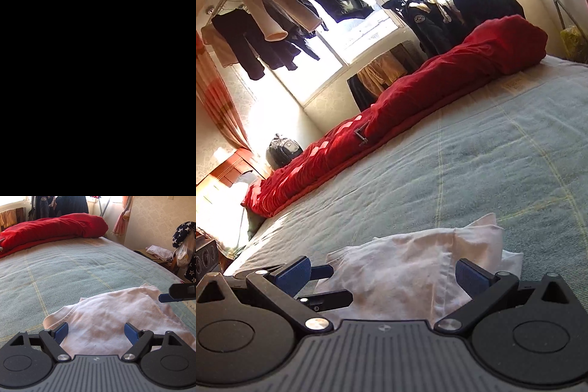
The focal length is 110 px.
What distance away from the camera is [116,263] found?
16.69 inches

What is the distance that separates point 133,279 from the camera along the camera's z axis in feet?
1.124

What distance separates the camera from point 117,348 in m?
0.134

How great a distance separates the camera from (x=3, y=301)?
19.8cm

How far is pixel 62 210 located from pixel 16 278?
6.449 ft

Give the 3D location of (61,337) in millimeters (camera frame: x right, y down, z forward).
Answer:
(-41, 48, 116)

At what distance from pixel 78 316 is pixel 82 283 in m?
0.131

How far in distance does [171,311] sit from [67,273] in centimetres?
28.4

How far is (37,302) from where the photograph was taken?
21.1cm

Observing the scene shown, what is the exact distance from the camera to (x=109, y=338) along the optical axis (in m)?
0.141

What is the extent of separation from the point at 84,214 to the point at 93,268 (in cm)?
63.4

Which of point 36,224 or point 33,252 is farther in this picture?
point 36,224

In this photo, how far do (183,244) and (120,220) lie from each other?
134.7 centimetres

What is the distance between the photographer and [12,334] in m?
0.143

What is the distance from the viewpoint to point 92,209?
6.907 feet

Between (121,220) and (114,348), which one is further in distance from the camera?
(121,220)

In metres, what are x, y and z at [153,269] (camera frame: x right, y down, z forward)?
(0.248, -0.109, 0.447)

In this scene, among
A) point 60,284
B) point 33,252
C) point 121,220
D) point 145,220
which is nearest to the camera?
point 60,284

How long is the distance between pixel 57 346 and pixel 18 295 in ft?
0.733

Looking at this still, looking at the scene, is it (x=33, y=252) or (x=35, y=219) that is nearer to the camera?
(x=33, y=252)

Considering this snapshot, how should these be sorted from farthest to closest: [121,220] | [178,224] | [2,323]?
[121,220] > [178,224] > [2,323]

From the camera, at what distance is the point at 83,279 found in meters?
0.294

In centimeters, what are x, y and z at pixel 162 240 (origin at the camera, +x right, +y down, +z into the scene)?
(87.5, -73.8, 121.7)
